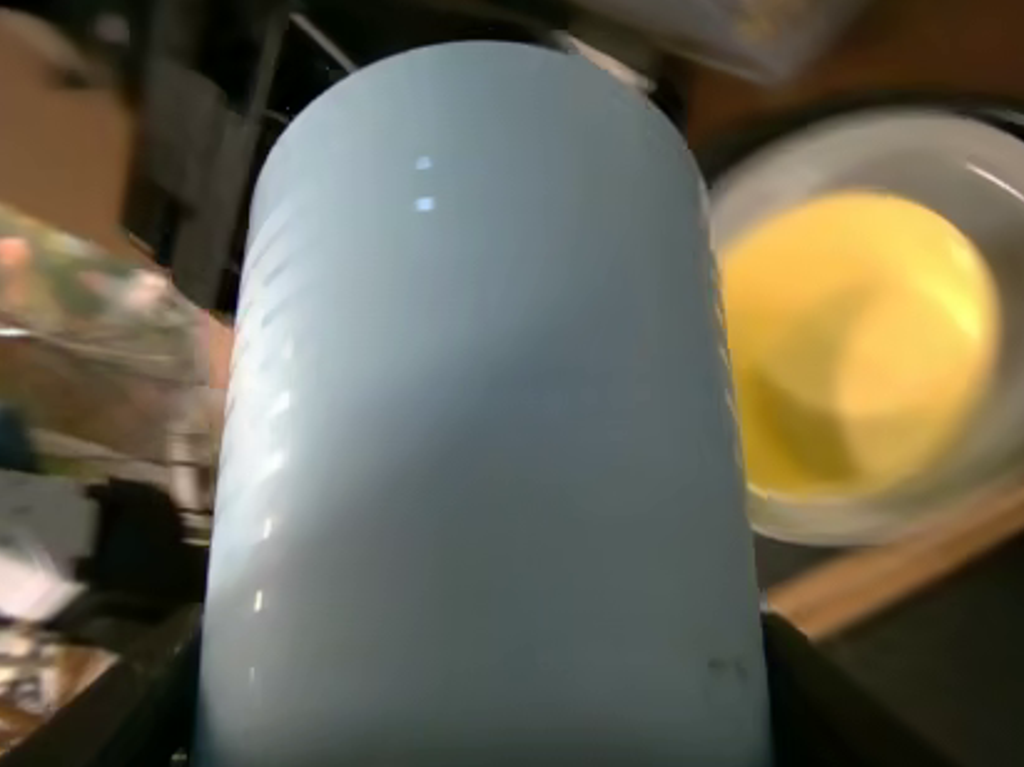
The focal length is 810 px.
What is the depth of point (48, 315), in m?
2.752
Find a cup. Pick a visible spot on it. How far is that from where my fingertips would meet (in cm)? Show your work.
Where the fingertips would meet: at (479, 653), depth ≈ 9.5 cm
Cup: at (477, 409), depth ≈ 7.1 cm
Forward = object depth − fingertip depth = 7.1 − 9.5 = -2.4 cm
Right of the fingertips ≈ 0.0 cm
Down from the fingertips ≈ -3.0 cm
Total distance = √(forward² + right² + down²) = √((-2.4)² + 0.0² + (-3.0)²) = 3.8 cm
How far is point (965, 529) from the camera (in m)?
0.284
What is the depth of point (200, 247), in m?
0.160
